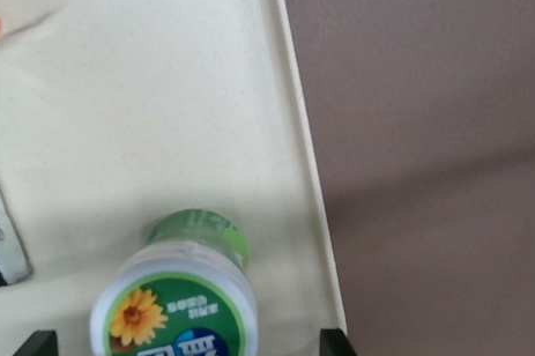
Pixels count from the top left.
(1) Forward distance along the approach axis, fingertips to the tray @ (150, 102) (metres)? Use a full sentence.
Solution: In the gripper's forward direction, the gap from the tips to the tray @ (150, 102) measures 0.069 m.
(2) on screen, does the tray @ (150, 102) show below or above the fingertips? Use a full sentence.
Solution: In the photo, the tray @ (150, 102) is above the fingertips.
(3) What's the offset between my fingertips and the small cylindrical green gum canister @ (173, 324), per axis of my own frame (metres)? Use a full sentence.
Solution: The fingertips will meet the small cylindrical green gum canister @ (173, 324) after a gripper-frame move of 0.005 m to the left, 0.010 m up and 0.014 m back.
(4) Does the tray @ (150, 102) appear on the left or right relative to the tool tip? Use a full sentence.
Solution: To reach the tray @ (150, 102), the hand has to go left.
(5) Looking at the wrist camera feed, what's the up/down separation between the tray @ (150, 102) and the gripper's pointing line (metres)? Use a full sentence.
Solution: In the wrist view, the vertical jog that puts the tool tip in line with the tray @ (150, 102) is 0.083 m up.
